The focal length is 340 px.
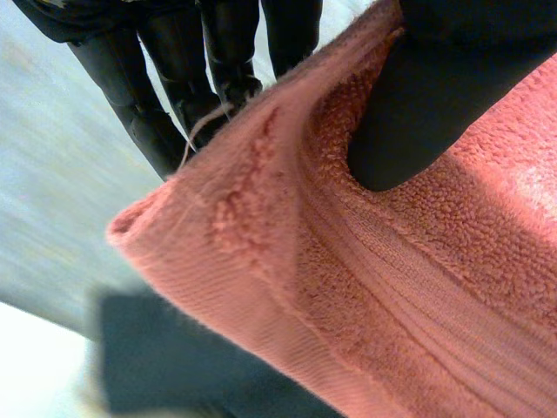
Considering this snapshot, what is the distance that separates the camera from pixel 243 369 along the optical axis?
0.804 ft

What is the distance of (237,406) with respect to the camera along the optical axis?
0.797 ft

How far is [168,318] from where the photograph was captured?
0.334 meters
